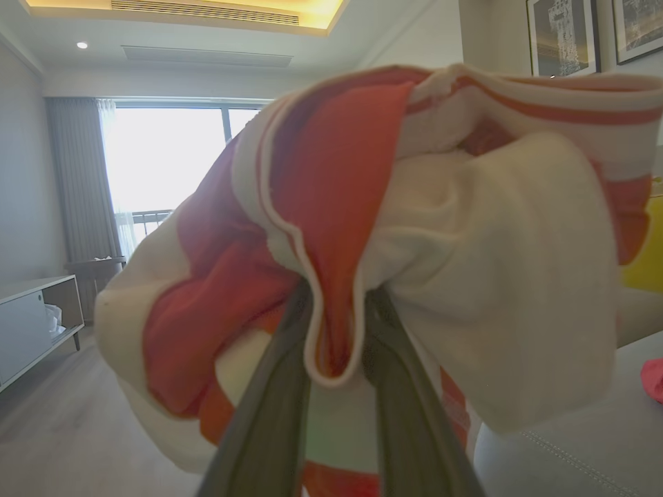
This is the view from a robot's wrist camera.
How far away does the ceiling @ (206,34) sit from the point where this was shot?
2.75 m

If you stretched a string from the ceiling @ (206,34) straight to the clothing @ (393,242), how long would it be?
3.37 m

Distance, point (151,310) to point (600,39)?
2.33 m

